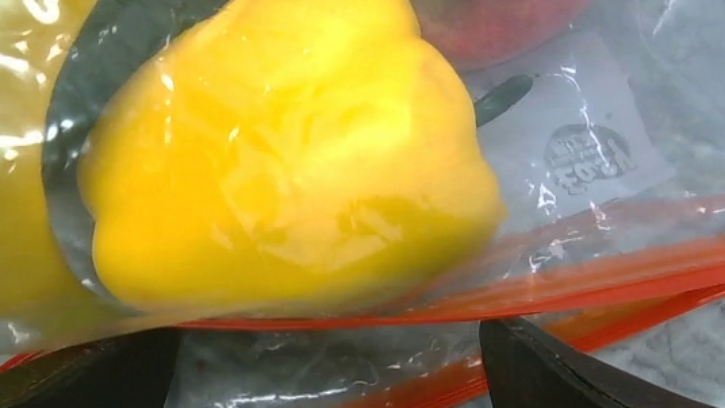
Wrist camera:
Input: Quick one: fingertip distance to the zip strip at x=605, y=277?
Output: 82 mm
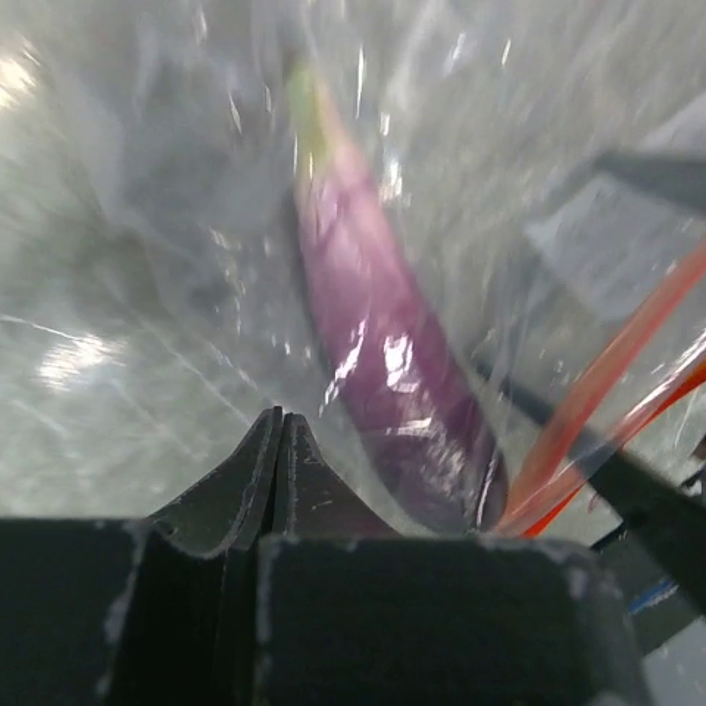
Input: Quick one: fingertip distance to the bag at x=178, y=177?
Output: 84 mm
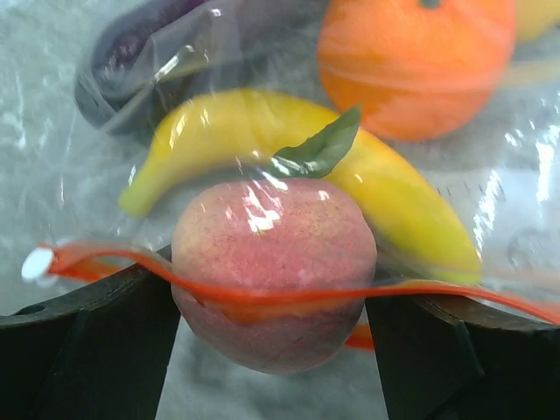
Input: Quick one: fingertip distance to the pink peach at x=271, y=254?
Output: 50 mm
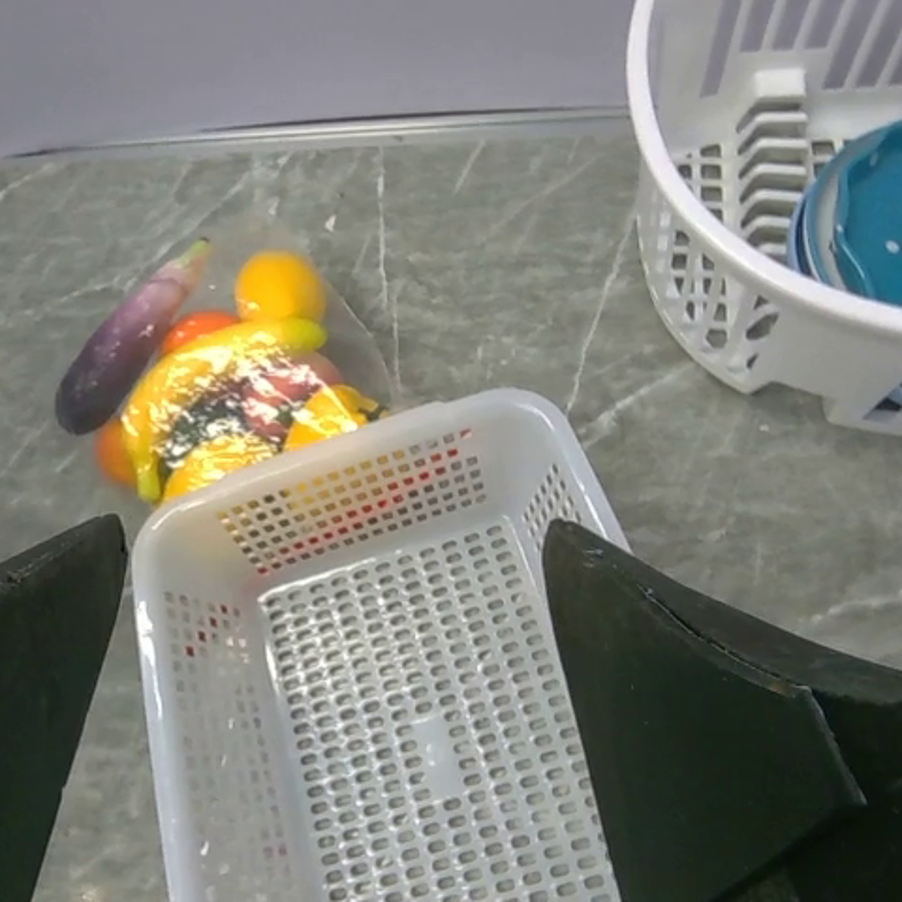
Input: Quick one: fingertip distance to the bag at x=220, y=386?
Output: 359 mm
